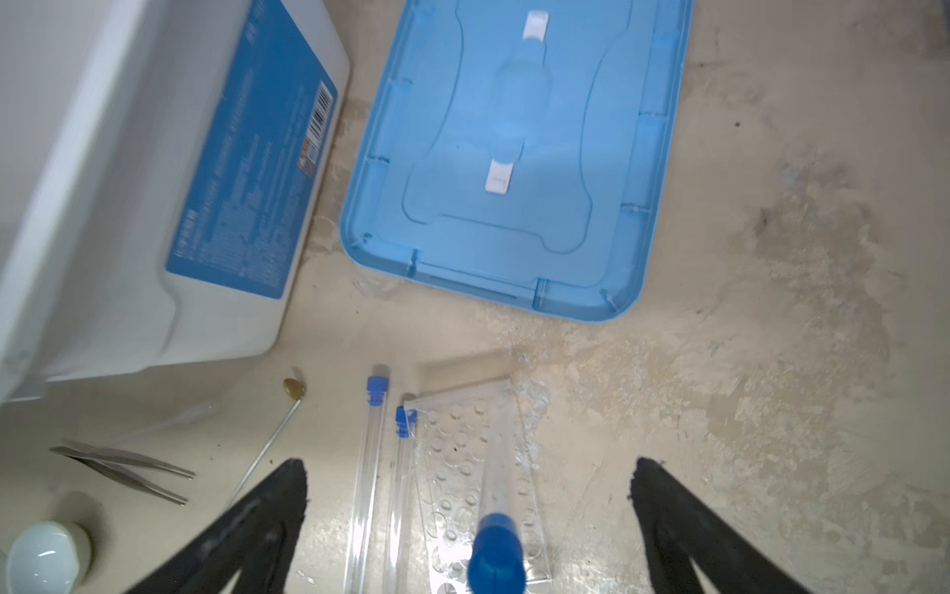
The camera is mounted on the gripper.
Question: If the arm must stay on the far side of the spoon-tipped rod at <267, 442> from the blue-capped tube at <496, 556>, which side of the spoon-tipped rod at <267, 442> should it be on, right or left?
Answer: Left.

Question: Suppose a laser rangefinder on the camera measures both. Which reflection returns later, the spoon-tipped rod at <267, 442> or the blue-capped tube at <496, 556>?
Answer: The spoon-tipped rod.

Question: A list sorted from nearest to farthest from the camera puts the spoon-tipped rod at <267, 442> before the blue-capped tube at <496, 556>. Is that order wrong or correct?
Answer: Wrong.

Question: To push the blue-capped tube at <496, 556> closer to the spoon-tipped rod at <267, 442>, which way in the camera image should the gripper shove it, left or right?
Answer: Left.

